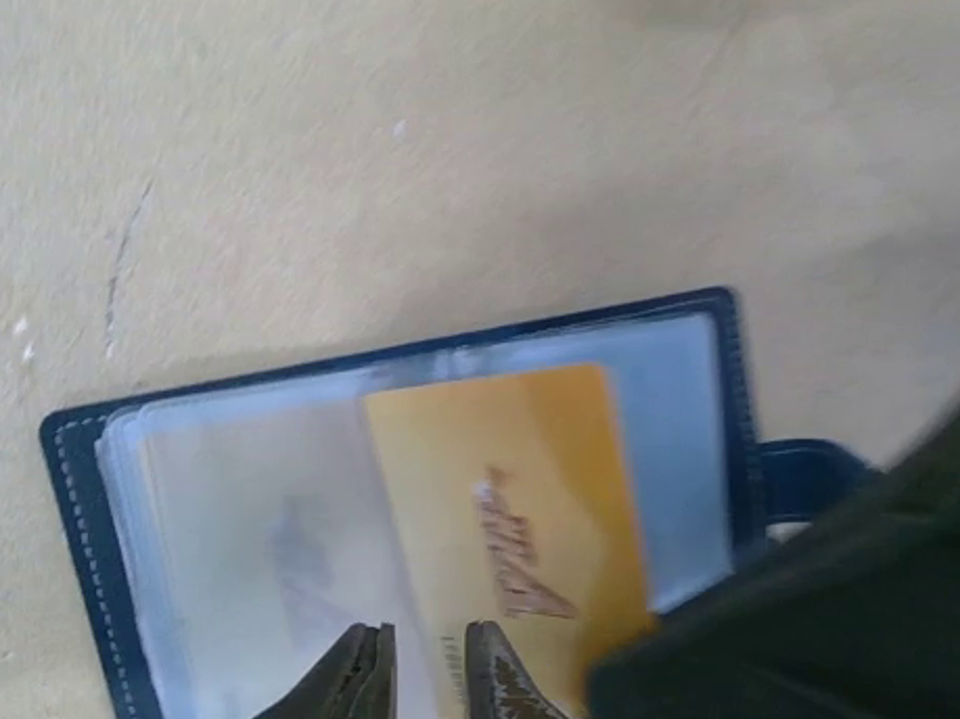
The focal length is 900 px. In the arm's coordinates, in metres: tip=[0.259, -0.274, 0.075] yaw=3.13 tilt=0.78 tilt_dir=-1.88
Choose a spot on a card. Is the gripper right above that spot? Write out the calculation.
Card: at (496, 446)
Spot straight below the gripper: (369, 579)
Gap right in the picture ≈ 0.019 m
Gap up in the picture ≈ 0.031 m
Picture right, in the arm's axes = (cos(yaw), sin(yaw)) = (cos(3.13), sin(3.13)) = (-1.000, 0.012)
Picture up, in the arm's axes = (-sin(yaw), cos(yaw)) = (-0.012, -1.000)
Move = gap right * picture right + gap up * picture up = 0.019 * (-1.000, 0.012) + 0.031 * (-0.012, -1.000) = (-0.019, -0.031) m
New position = tip + move = (0.259, -0.274) + (-0.019, -0.031) = (0.240, -0.305) m
Distance to move = sqrt((-0.019)^2 + (-0.031)^2) = 0.036 m
Lined up (within 0.02 m)? 0.036 >= 0.02, so no
